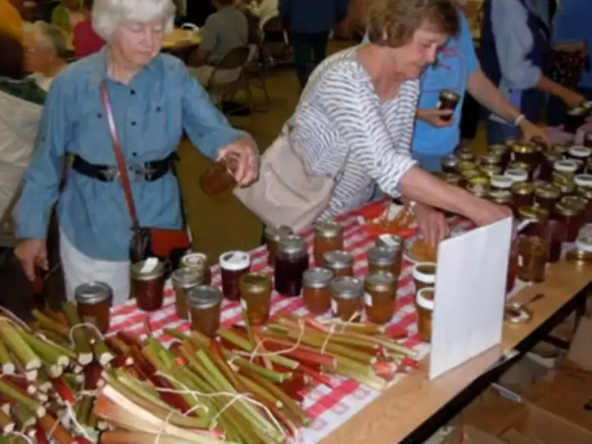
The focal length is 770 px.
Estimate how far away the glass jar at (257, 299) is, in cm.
168.2
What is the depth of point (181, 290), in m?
1.701
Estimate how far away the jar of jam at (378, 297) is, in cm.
167.8
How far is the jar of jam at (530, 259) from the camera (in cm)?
195.3
